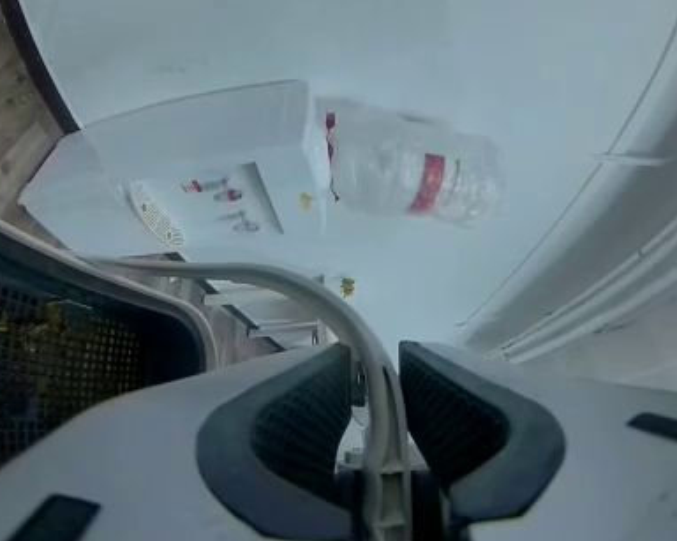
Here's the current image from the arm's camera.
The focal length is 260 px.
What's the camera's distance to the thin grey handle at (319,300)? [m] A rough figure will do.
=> 0.13
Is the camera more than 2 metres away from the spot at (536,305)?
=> Yes
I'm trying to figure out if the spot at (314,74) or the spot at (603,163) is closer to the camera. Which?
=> spot at (314,74)
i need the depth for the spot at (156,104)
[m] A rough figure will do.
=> 0.56
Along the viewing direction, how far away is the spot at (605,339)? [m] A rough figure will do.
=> 2.02
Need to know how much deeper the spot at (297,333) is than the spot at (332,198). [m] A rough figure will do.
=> 1.53
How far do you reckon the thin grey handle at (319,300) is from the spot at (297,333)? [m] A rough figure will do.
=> 2.17
